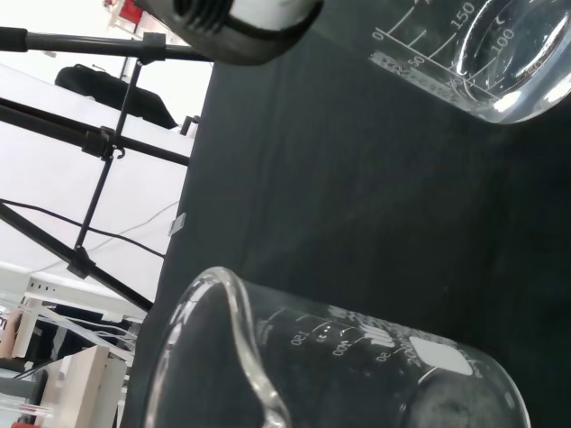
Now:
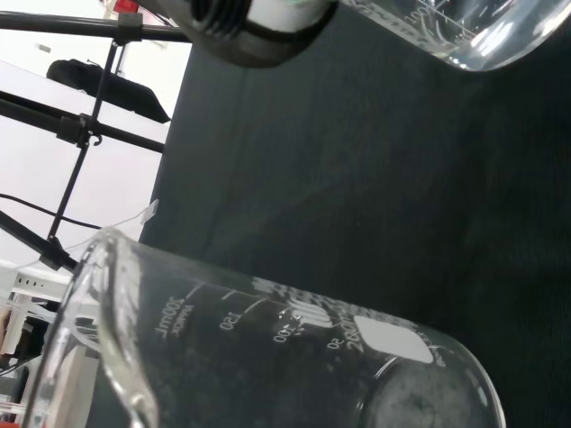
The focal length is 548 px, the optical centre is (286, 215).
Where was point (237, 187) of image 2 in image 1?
[270, 208]
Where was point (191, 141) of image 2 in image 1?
[218, 159]
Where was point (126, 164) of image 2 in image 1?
[137, 171]
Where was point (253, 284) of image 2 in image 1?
[329, 311]
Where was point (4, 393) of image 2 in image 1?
[23, 396]
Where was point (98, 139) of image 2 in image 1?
[121, 152]
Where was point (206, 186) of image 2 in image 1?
[237, 204]
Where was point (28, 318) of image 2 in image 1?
[38, 322]
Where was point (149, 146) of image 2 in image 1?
[166, 157]
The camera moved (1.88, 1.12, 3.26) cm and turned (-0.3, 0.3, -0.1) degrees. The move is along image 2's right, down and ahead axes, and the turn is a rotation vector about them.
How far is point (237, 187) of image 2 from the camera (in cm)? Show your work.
Same point in image 1: (270, 208)
Lens distortion: small
Corrected for the turn = (270, 208) rotated by (0.3, -0.3, 0.1) degrees = (267, 205)
Parallax in x = 267 - 237 = 30 px
Pixels from centre = 267 - 286 = -19 px
Depth = (focal length · move right - pixels from centre · move ahead) / parallax = (548 · 1.88 - (-19) · 3.26) / 30 = (1030.24 - (-61.94)) / 30 = 1092.18 / 30 = 36.4 cm
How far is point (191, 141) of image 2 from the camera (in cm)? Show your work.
Same point in image 1: (218, 159)
Lens distortion: small
Corrected for the turn = (218, 159) rotated by (0.3, -0.3, 0.1) degrees = (215, 156)
Parallax in x = 215 - 191 = 24 px
Pixels from centre = 215 - 286 = -71 px
Depth = (focal length · move right - pixels from centre · move ahead) / parallax = (548 · 1.88 - (-71) · 3.26) / 24 = (1030.24 - (-231.46)) / 24 = 1261.7 / 24 = 52.6 cm
